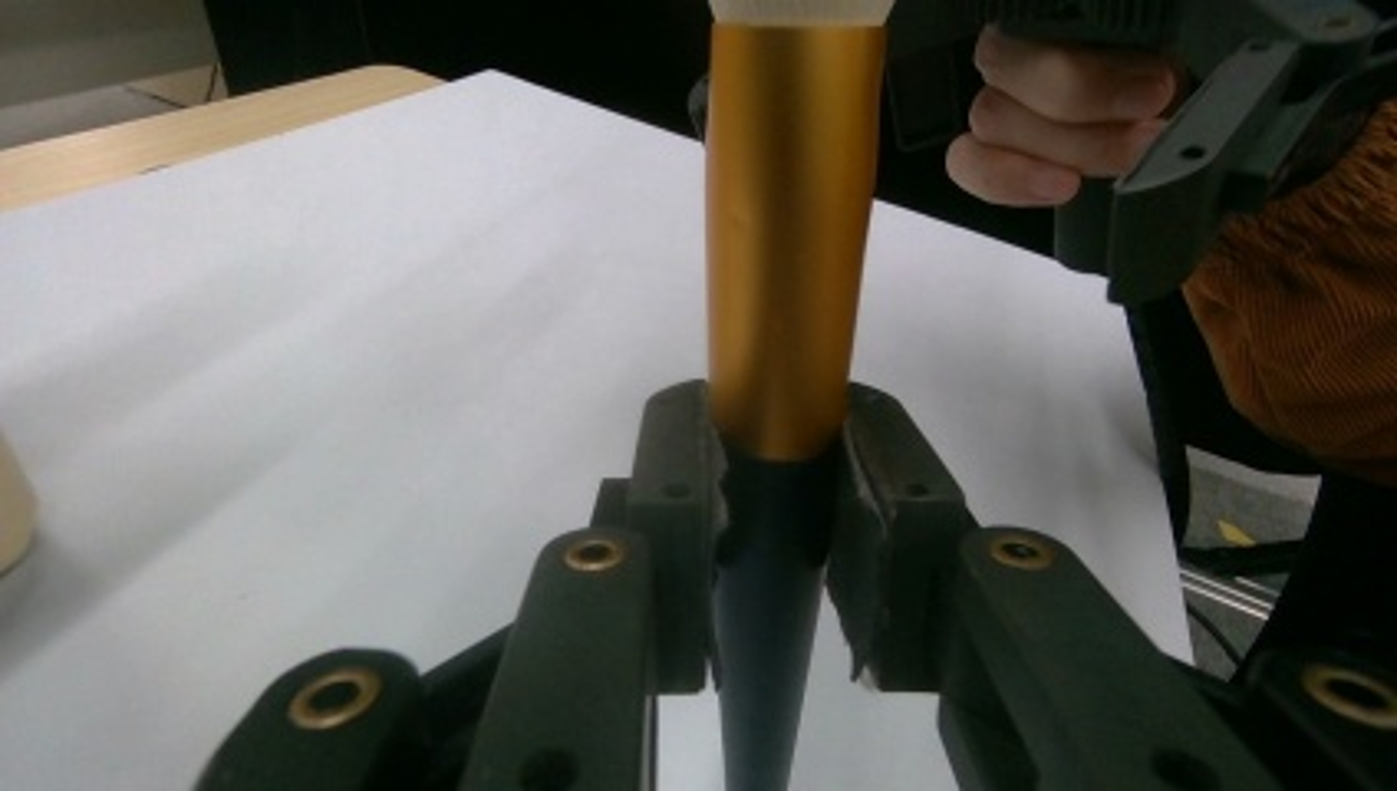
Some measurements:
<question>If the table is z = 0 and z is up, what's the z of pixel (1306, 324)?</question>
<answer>3.6 inches.</answer>
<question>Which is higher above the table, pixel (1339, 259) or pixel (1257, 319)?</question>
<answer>Pixel (1339, 259).</answer>
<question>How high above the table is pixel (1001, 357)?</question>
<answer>0.0 inches.</answer>
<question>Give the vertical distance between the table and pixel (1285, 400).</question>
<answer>2.4 inches.</answer>
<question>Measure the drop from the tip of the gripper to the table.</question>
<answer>4.4 inches.</answer>
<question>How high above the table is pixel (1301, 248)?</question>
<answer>4.5 inches.</answer>
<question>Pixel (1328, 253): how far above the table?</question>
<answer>4.6 inches.</answer>
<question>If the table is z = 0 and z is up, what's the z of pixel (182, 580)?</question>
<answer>0.0 inches.</answer>
